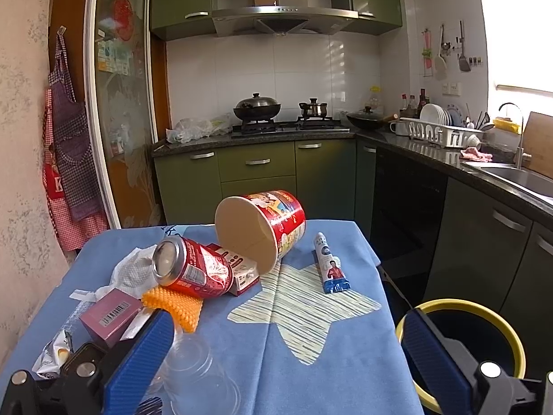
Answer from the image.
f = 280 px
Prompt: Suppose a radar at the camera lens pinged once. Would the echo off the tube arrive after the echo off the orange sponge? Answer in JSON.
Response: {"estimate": "yes"}

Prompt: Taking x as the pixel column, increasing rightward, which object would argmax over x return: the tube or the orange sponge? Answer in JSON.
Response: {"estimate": "the tube"}

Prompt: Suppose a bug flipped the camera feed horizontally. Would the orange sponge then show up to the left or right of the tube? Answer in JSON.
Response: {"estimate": "right"}

